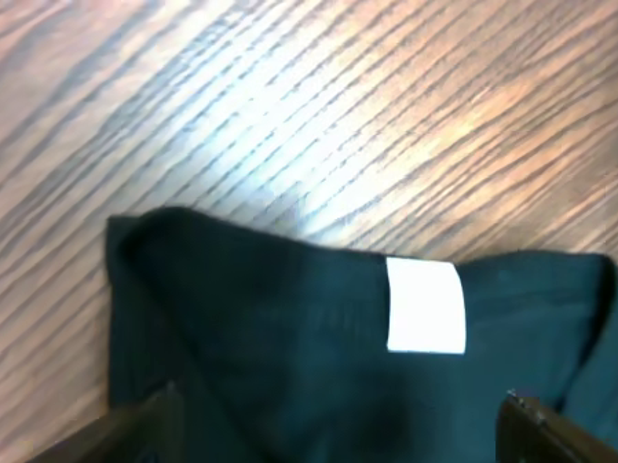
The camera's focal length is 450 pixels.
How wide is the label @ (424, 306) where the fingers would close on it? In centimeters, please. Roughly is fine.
Around 3 cm
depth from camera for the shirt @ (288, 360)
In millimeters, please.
Around 177 mm
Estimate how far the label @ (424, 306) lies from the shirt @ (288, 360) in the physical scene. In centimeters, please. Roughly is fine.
Around 6 cm
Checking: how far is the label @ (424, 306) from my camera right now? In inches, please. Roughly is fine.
Around 7 in
